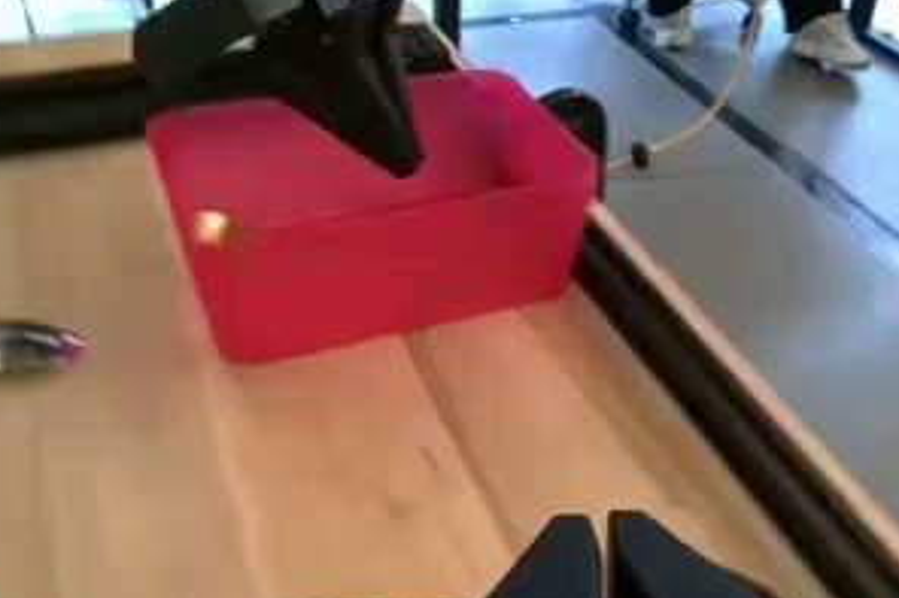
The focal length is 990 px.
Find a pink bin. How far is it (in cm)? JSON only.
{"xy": [359, 253], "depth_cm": 41.1}
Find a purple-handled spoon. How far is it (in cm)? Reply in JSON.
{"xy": [10, 350], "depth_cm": 41.8}
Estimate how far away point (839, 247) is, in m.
2.14
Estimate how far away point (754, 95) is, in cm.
272.8
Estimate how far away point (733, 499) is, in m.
0.38
